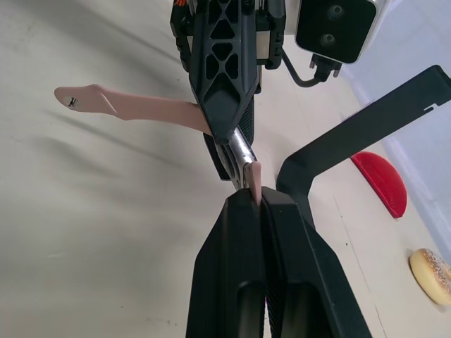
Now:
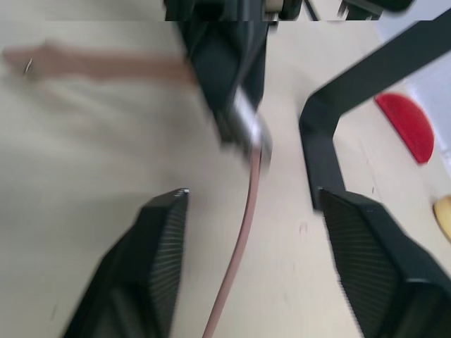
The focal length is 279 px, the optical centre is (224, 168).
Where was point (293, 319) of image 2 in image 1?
out of view
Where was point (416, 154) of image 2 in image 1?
[391, 209]
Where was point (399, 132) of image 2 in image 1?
[375, 187]
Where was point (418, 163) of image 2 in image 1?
[395, 218]
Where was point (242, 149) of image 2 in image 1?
moved
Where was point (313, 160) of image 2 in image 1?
hidden
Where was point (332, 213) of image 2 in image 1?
on the gripper
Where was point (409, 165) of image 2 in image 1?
[385, 219]
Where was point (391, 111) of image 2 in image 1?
[366, 169]
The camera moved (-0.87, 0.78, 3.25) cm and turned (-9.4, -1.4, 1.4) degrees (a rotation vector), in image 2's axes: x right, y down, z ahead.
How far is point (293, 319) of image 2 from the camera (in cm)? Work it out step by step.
In image 1: out of view, so can't triangulate
Estimated depth: about 16.6 cm
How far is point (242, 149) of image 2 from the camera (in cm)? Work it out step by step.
In image 1: it moved, so can't triangulate
Estimated depth: about 9.4 cm
